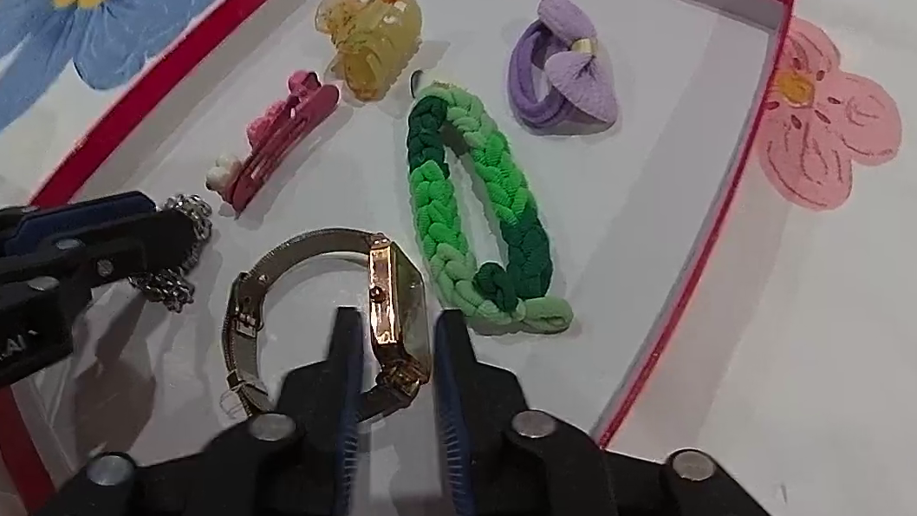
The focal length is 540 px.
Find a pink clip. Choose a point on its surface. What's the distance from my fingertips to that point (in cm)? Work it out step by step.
Where the fingertips would meet: pixel (393, 334), depth ~ 12.9 cm
Pink clip: pixel (293, 117), depth ~ 19.1 cm
Forward = object depth - fingertip depth = 19.1 - 12.9 = 6.2 cm
Right of the fingertips ~ -3.6 cm
Down from the fingertips ~ -6.2 cm
Distance = sqrt(forward**2 + right**2 + down**2) = sqrt(6.2**2 + (-3.6)**2 + (-6.2)**2) = 9.5 cm
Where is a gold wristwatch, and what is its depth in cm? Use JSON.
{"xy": [399, 336], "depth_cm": 11.9}
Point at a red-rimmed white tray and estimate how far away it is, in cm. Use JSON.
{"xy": [688, 15], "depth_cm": 17.4}
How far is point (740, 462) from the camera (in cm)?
9.9
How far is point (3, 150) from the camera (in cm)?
24.2
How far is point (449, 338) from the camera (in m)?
0.108
